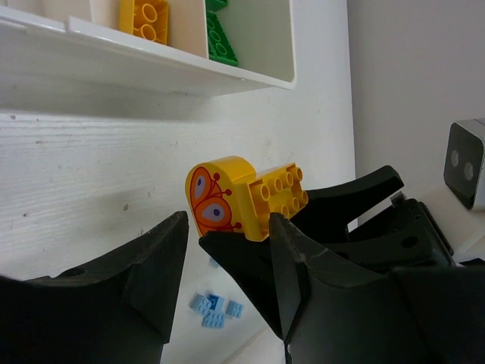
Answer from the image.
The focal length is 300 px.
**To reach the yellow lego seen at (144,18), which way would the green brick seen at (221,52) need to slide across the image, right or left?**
left

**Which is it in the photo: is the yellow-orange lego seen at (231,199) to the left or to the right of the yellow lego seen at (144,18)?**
right

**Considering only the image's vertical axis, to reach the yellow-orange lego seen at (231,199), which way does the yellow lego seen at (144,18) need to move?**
down

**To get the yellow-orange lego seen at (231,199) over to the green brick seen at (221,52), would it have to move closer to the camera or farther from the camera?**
farther

